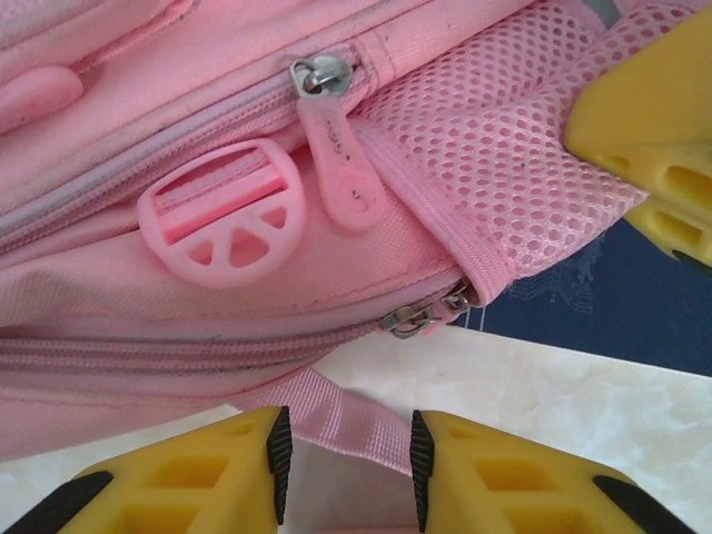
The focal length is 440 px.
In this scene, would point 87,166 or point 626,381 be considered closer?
point 87,166

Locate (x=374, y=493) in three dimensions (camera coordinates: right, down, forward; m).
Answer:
(0.009, 0.077, 0.150)

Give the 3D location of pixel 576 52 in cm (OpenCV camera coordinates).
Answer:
(5.9, -5.7, 11.2)

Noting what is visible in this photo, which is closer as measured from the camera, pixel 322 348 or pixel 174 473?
pixel 174 473

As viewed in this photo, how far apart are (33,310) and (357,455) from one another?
103mm

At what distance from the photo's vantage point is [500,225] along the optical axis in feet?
0.32

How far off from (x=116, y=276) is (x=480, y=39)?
111 mm

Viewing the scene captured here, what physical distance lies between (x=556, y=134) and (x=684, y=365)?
4.86 inches

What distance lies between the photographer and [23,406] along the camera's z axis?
114 millimetres

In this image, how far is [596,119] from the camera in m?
0.09

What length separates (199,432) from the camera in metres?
0.08

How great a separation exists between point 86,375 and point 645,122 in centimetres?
14.1

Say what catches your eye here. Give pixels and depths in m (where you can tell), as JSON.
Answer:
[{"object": "pink buckle", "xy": [223, 217]}, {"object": "pink webbing strap", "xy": [334, 428], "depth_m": 0.141}]

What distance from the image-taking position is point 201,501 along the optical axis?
0.193 feet

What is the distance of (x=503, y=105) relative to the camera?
0.354ft

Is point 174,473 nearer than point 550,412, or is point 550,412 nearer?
point 174,473

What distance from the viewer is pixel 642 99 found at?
8.4cm

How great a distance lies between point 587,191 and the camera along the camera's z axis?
96 millimetres
